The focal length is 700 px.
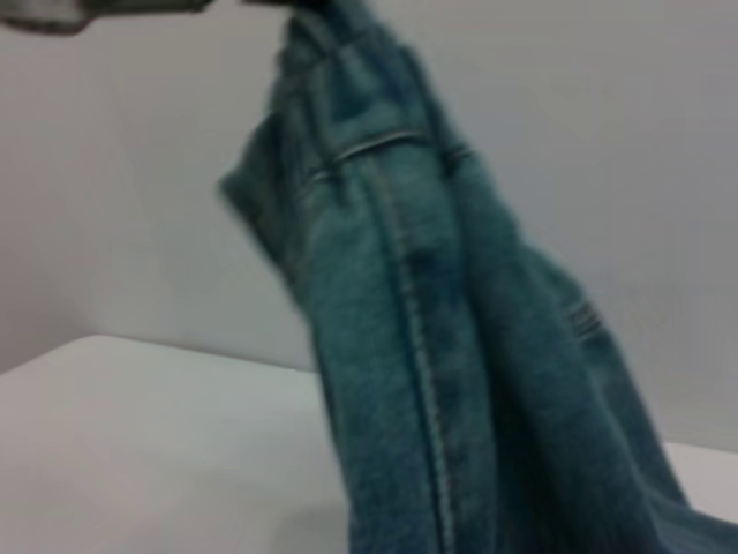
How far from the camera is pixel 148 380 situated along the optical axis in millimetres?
575

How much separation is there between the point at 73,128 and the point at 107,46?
93 millimetres

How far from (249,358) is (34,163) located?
0.268 metres

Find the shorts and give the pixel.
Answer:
(438, 347)

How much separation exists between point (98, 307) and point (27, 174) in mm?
136

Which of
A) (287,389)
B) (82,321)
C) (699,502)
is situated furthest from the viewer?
(82,321)

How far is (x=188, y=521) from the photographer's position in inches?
15.26

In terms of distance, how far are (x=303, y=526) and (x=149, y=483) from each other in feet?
0.394

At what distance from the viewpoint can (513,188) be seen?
380 mm

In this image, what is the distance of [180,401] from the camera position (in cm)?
52.9

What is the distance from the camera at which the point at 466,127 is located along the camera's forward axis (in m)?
0.380

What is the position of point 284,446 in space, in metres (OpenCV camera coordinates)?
(-0.059, 0.106, 0.444)

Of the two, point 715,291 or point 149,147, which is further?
point 149,147

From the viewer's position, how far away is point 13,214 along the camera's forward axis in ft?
2.247

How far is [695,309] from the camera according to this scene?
352 millimetres

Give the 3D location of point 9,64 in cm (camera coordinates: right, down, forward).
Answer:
(-30.7, -18.0, 58.9)

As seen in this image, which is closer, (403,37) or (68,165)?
(403,37)

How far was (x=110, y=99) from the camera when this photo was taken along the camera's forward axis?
54.5 centimetres
